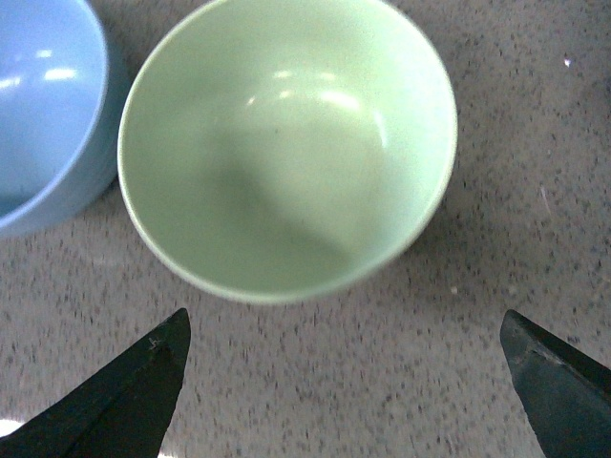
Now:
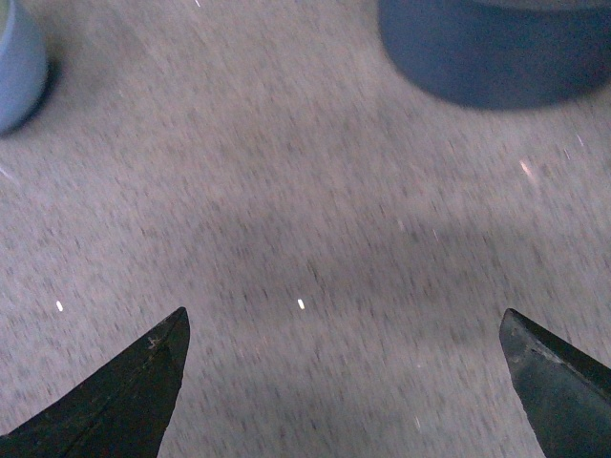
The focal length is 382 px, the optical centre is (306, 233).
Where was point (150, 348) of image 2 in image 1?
on the gripper
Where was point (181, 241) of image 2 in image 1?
[359, 418]
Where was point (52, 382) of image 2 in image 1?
out of view
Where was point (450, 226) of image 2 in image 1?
out of view
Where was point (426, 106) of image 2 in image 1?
out of view
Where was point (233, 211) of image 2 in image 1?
[435, 380]
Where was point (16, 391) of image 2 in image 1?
out of view
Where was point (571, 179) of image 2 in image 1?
out of view
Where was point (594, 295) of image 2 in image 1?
out of view
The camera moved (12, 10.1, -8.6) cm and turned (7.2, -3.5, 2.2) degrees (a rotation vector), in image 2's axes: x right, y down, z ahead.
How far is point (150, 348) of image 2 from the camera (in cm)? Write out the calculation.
In image 1: it moves with the camera, so can't triangulate
Depth by eye: about 8.1 cm
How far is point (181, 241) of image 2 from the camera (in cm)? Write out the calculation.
In image 1: (359, 418)
Lens distortion: small
With the camera's turn undone = (359, 418) rotated by (-7.2, 3.5, -2.2) degrees = (397, 481)
Shift in y = 481 - 241 = 240 px
Pixels from centre = 481 - 233 = 248 px
Depth = (focal length * move down - pixels from centre * move ahead) / shift = (382 * 10.1 - 248 * (-8.6)) / 240 = (3858.2 - (-2132.8)) / 240 = 5991 / 240 = 25.0 cm
